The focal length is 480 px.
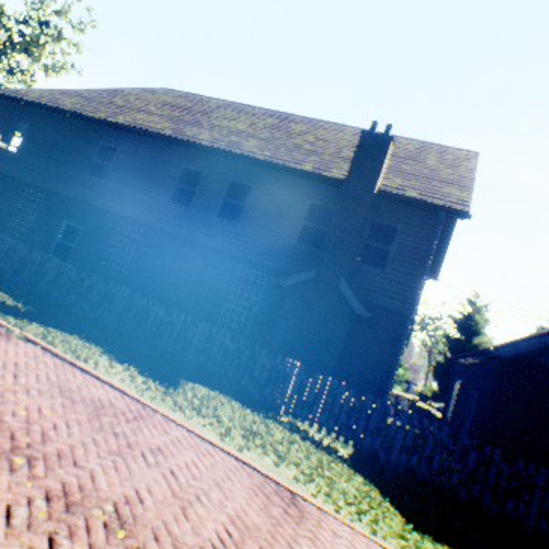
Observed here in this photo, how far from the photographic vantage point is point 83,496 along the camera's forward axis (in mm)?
4618

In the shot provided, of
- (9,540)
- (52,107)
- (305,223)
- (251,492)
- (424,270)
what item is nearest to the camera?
(9,540)

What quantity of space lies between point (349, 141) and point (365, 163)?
480cm

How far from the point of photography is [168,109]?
2083cm

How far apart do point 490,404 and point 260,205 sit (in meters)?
8.72

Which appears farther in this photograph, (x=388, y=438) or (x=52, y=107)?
(x=52, y=107)

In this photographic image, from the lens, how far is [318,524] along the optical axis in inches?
278

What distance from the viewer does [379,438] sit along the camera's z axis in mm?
11847

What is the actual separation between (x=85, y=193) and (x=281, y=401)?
11.5 m

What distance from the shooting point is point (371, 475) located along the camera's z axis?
1121cm

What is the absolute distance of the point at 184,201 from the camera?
17.7m

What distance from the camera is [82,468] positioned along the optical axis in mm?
5124

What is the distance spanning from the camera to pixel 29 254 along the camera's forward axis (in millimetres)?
14711

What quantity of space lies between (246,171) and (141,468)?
12596 mm

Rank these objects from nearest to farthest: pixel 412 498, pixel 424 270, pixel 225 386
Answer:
1. pixel 412 498
2. pixel 225 386
3. pixel 424 270

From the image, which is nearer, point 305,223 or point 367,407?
point 367,407

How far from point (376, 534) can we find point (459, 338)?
1361 inches

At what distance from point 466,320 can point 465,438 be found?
1185 inches

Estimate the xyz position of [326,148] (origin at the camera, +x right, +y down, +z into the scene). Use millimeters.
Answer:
(1973, -4986, 18566)

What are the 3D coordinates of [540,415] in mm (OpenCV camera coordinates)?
(6691, 3413, 14023)

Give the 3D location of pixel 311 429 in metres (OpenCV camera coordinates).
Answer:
(0.81, 3.65, 12.79)

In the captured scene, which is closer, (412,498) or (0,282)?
(412,498)

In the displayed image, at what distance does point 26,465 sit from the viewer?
15.1 feet
